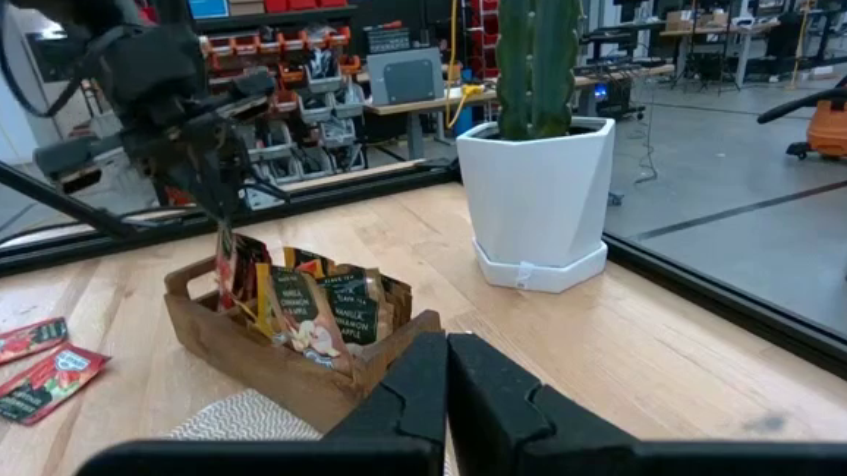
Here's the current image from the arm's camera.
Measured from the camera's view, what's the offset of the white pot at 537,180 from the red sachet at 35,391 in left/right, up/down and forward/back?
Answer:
Right: 41.0 centimetres / up: 17.3 centimetres / forward: 2.0 centimetres.
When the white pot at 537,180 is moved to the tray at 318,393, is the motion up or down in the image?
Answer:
Down.
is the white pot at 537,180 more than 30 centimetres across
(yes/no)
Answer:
No.
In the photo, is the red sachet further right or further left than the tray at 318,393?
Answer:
Left.
